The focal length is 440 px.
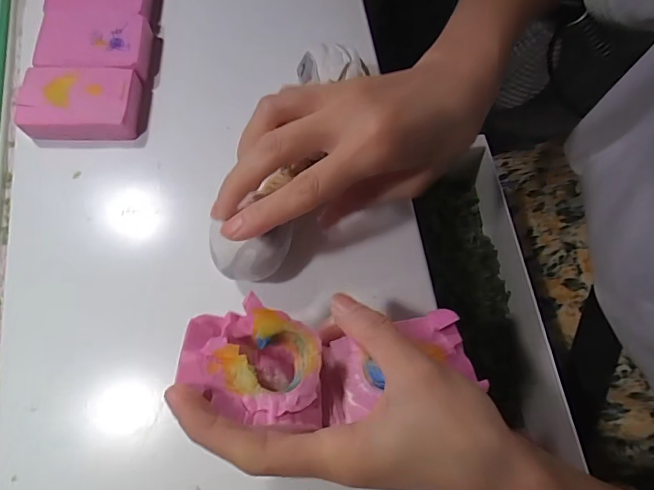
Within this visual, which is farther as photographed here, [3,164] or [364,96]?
[3,164]

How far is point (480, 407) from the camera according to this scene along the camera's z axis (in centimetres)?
18.3

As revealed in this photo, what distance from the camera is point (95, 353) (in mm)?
677

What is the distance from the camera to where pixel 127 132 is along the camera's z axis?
0.287 metres

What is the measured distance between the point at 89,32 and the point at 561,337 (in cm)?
41.8

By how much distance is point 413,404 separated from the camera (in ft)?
0.595

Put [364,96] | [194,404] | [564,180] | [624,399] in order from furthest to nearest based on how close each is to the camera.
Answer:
[564,180] → [624,399] → [364,96] → [194,404]

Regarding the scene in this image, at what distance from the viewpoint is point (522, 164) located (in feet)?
1.431

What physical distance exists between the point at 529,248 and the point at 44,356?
0.653 meters

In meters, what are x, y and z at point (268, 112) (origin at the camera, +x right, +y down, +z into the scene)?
(-0.027, -0.062, 0.206)

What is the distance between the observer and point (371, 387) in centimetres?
21.2

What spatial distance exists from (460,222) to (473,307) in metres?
0.073

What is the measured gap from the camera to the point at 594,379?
34.8 cm

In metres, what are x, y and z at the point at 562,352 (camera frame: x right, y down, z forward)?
(0.191, 0.087, 0.356)

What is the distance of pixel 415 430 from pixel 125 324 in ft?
2.076

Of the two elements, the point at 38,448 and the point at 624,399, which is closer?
the point at 624,399

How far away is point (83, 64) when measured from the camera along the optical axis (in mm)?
291

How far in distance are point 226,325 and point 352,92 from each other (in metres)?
0.122

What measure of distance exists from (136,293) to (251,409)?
587 mm

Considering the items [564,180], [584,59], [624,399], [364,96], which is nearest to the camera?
[364,96]

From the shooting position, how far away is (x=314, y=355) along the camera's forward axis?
19.9 cm

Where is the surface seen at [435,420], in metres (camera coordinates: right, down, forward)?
(0.044, 0.071, 0.179)

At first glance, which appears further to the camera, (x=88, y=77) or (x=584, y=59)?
(x=584, y=59)
